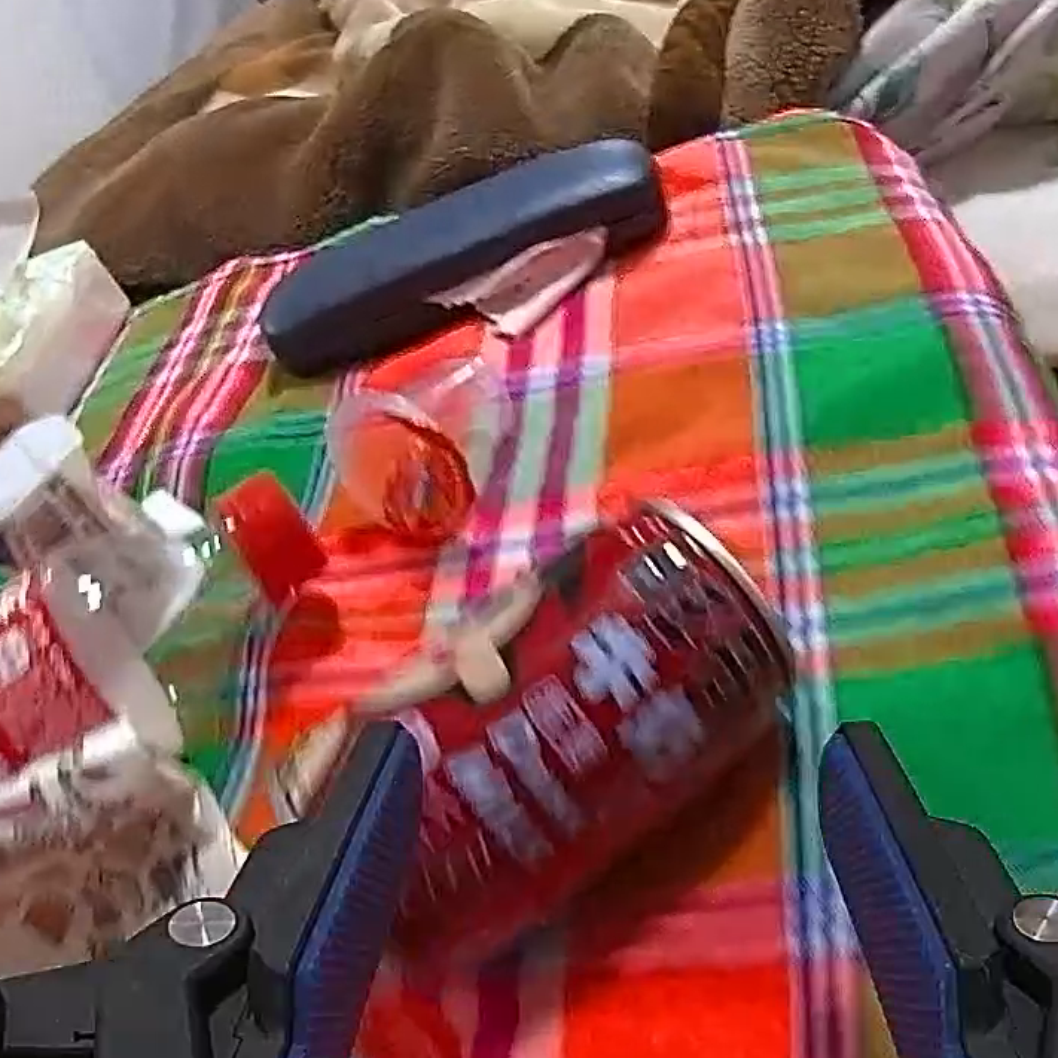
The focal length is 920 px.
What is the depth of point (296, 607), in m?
0.23
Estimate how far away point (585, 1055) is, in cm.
13.9
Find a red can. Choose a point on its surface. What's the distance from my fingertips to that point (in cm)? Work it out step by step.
Where the fingertips would meet: pixel (615, 770), depth ≈ 12.9 cm
Red can: pixel (603, 689), depth ≈ 13.9 cm
Forward = object depth - fingertip depth = 13.9 - 12.9 = 1.0 cm
Right of the fingertips ≈ -0.2 cm
Down from the fingertips ≈ -1.0 cm
Total distance = sqrt(forward^2 + right^2 + down^2) = sqrt(1.0^2 + (-0.2)^2 + (-1.0)^2) = 1.4 cm
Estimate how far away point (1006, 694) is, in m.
0.16
